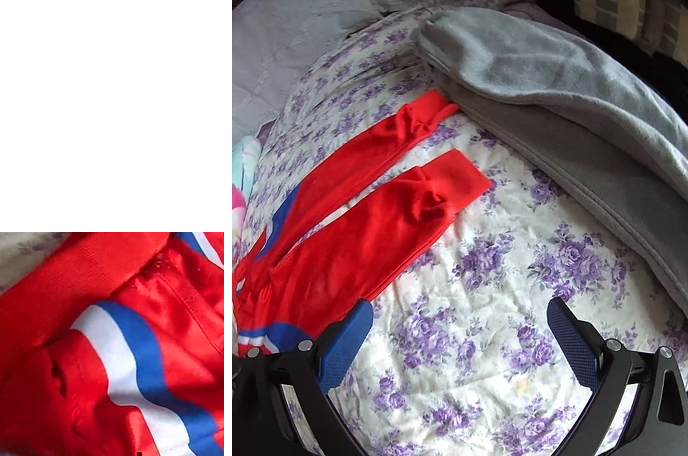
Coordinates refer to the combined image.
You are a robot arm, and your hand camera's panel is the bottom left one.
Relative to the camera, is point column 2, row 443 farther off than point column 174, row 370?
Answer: no
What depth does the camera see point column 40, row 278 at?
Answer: around 115 millimeters
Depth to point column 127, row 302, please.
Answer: around 133 millimeters
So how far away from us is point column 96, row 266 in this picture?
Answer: around 127 millimeters
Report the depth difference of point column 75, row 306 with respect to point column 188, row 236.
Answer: around -41 millimeters
